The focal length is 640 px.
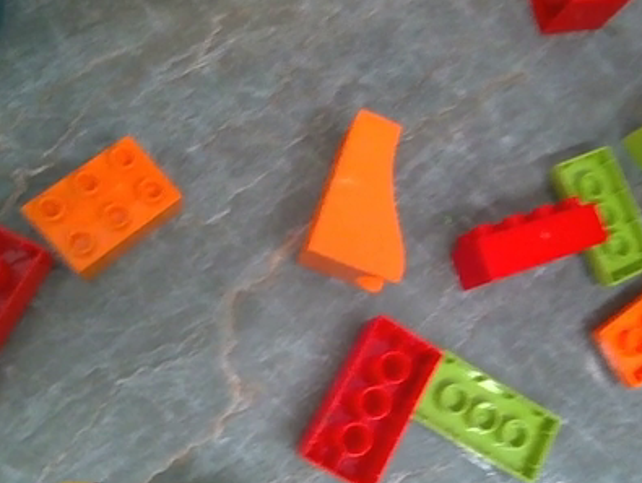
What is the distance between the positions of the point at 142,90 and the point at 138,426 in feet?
0.456

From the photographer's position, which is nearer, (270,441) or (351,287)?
(270,441)

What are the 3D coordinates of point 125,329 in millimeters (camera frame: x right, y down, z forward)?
(-76, 35, 259)

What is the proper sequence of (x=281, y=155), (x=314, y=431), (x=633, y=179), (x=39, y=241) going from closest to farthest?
(x=314, y=431), (x=39, y=241), (x=281, y=155), (x=633, y=179)

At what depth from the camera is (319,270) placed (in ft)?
0.913

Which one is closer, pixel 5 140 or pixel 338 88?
pixel 5 140

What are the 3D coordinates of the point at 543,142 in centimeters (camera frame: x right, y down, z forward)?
(11.2, -5.0, 31.4)

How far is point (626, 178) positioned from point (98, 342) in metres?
0.263

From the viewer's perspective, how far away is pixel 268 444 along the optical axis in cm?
25.8

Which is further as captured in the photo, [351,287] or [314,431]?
[351,287]

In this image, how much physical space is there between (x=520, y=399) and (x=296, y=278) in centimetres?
11.0

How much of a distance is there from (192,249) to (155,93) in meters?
0.069

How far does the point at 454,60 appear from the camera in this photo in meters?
0.315

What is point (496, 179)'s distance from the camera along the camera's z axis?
304mm

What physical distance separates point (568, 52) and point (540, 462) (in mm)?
209

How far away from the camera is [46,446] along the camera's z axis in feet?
0.803

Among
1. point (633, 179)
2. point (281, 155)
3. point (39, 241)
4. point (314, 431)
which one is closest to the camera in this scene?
point (314, 431)

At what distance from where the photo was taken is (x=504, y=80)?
31.8 cm

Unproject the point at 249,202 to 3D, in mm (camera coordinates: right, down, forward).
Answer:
(-30, -16, 280)

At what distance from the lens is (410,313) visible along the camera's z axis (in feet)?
0.923

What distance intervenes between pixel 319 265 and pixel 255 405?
0.206ft

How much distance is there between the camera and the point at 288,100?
0.965 feet

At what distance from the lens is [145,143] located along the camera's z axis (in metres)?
0.278
